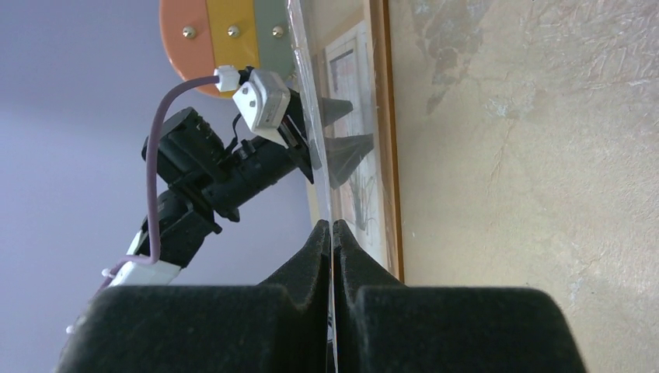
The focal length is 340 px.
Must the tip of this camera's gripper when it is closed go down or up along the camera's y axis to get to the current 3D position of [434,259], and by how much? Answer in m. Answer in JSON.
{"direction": "down", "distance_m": 0.056}

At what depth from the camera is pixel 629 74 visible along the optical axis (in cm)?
16.6

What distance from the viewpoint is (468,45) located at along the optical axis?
0.262 meters

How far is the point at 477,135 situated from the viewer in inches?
10.60

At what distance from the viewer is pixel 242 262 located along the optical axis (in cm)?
84.5

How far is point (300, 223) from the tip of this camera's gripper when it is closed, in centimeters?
73.5

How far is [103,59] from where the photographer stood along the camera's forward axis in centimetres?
69.5

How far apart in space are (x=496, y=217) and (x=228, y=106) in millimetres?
676

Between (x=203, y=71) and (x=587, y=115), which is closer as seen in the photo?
(x=587, y=115)

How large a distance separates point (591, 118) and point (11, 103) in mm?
919

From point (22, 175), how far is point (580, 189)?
0.915 metres

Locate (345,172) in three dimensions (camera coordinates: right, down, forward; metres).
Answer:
(0.012, -0.026, 0.430)

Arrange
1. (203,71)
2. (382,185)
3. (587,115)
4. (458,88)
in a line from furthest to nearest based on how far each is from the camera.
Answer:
(203,71) → (382,185) → (458,88) → (587,115)

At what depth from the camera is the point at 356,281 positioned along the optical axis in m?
0.080

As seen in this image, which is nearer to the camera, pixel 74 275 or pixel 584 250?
pixel 584 250

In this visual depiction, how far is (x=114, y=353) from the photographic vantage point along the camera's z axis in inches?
1.19

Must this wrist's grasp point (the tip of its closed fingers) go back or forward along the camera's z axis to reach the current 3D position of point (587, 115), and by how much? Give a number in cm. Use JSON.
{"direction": "forward", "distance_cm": 3.8}

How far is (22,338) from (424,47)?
96.6 centimetres

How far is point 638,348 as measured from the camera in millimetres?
183

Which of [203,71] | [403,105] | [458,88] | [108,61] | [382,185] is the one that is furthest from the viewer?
[108,61]

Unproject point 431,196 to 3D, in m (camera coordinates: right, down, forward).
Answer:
(0.097, 0.004, 0.341)

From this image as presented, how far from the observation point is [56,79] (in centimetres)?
67.3

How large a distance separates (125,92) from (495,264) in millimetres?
778

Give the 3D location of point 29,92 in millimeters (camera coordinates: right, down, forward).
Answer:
(-608, -197, 661)

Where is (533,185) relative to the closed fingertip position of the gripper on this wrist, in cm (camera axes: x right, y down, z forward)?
(13.6, -2.0, 7.8)

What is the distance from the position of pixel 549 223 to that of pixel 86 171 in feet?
2.736

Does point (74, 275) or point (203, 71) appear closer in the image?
point (203, 71)
